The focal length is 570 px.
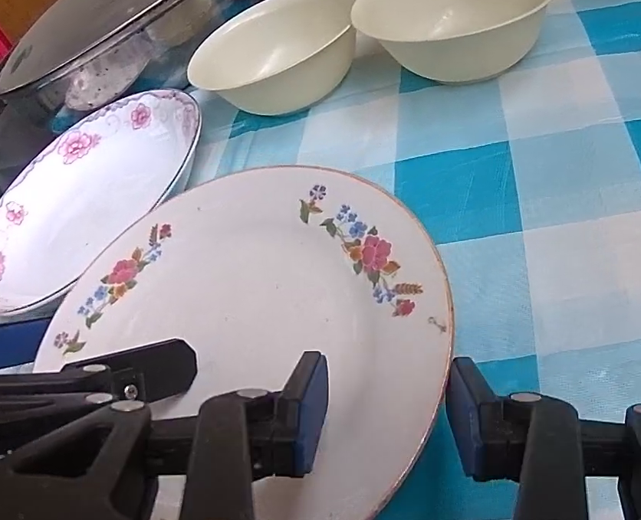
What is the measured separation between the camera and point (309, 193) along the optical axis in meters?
0.20

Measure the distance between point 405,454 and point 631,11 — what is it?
0.30 metres

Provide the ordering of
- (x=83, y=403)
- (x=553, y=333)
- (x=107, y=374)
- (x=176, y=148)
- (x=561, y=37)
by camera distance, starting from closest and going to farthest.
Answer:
(x=83, y=403) → (x=107, y=374) → (x=553, y=333) → (x=561, y=37) → (x=176, y=148)

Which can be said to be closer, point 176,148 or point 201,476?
point 201,476

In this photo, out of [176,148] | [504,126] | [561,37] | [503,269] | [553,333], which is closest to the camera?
[553,333]

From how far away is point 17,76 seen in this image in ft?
1.25

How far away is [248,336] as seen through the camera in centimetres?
19.2

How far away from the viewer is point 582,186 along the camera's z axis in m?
0.22

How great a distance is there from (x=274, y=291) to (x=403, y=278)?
0.166ft

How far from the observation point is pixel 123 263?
8.93 inches

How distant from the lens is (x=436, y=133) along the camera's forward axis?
0.28 metres

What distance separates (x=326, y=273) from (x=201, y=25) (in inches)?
10.83

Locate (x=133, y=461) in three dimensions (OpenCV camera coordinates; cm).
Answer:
(-2.9, 3.1, 8.0)

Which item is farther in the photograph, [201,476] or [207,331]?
[207,331]

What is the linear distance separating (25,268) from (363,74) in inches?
9.79

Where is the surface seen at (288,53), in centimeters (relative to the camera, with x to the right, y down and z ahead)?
(-2.3, -13.8, 36.7)

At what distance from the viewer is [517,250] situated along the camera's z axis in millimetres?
216

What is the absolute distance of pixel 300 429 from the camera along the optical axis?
0.344ft

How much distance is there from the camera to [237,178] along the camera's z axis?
22.1 cm

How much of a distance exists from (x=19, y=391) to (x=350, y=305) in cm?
10.1

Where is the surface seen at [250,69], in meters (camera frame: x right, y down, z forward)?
(-0.048, -0.126, 0.365)

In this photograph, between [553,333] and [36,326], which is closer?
[553,333]

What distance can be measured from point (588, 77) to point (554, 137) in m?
0.05
